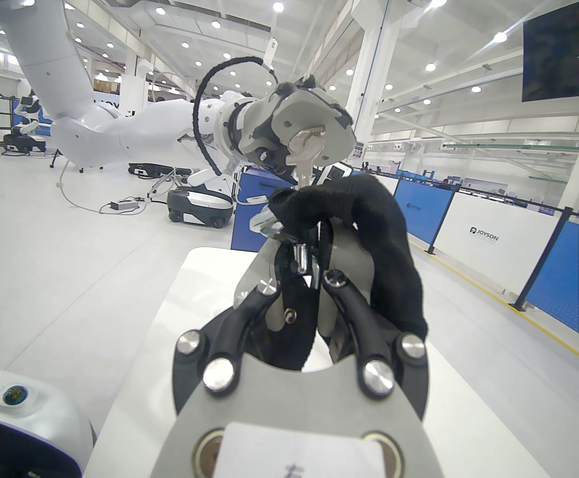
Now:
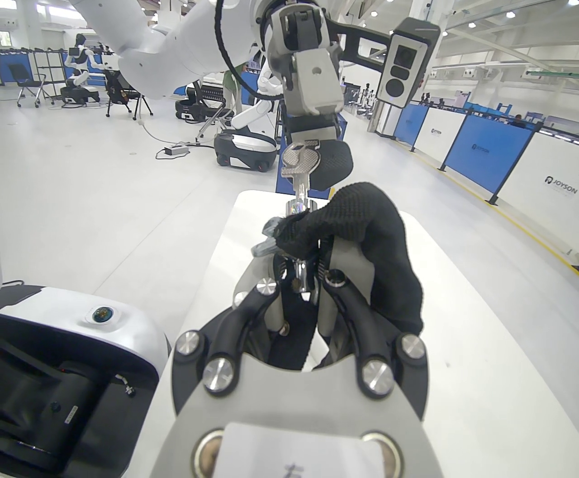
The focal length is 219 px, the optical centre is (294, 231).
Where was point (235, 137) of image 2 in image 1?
[190, 194]
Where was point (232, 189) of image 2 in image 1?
[183, 246]
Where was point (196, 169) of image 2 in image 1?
[145, 224]
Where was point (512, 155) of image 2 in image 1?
[439, 211]
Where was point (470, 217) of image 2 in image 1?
hidden
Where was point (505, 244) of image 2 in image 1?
[447, 289]
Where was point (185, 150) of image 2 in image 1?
[134, 205]
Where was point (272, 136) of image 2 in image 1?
[229, 194]
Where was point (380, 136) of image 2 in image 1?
hidden
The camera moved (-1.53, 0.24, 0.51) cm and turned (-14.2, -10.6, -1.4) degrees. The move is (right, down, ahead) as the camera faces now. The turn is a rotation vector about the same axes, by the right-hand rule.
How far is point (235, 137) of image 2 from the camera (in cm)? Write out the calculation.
Match in image 1: (190, 194)
Lens distortion: small
With the camera's turn undone = (190, 194) rotated by (14.2, 10.6, 1.4) degrees = (232, 137)
Parallax in x = 232 - 235 = -3 px, too small to triangulate
Depth: about 249.4 cm
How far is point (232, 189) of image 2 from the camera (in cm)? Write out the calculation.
Match in image 1: (183, 246)
Lens distortion: small
With the camera's turn undone = (183, 246) rotated by (14.2, 10.6, 1.4) degrees = (229, 190)
Parallax in x = 229 - 232 = -3 px, too small to triangulate
Depth: about 222.1 cm
